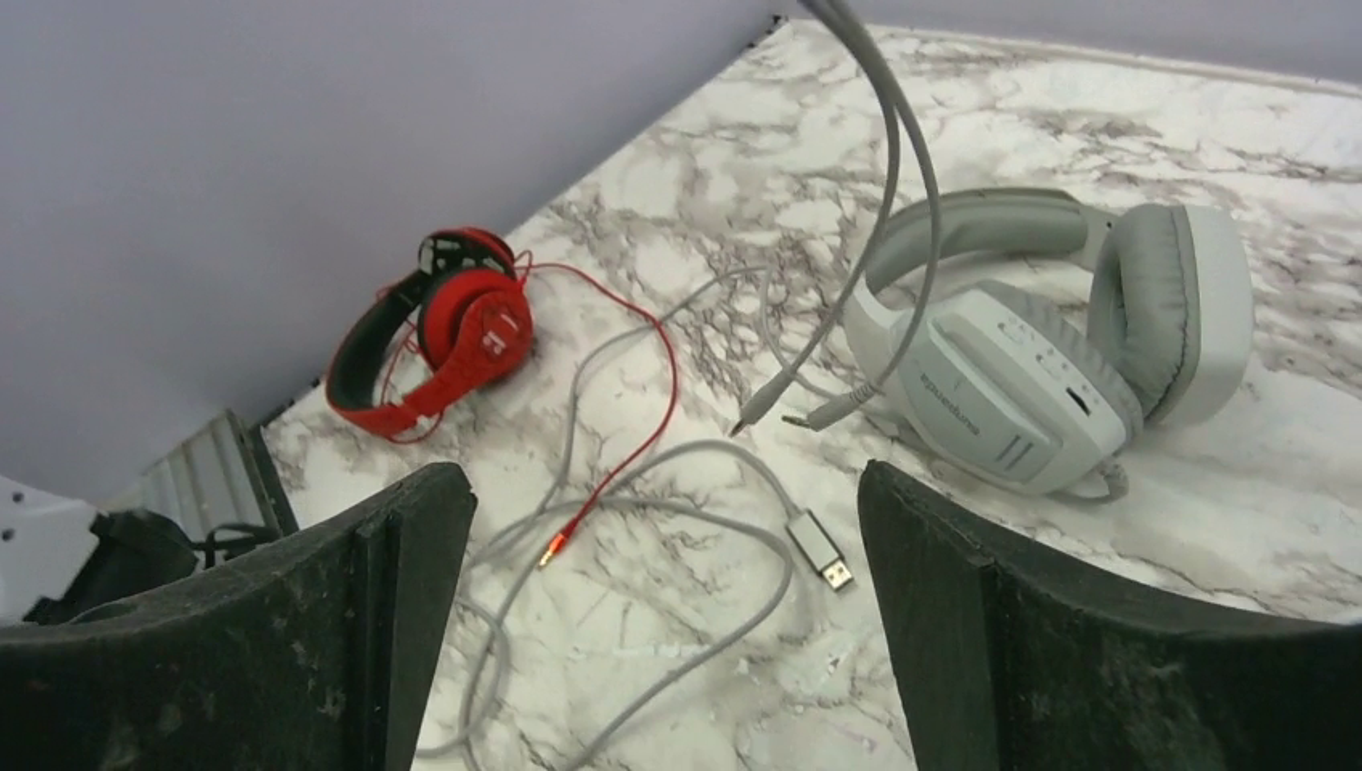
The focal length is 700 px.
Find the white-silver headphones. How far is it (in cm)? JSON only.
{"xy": [1023, 400], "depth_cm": 30.7}
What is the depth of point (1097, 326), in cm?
37.0
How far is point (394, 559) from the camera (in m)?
0.11
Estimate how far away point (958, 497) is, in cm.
37.2
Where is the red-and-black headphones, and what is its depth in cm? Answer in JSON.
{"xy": [466, 289], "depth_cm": 51.1}
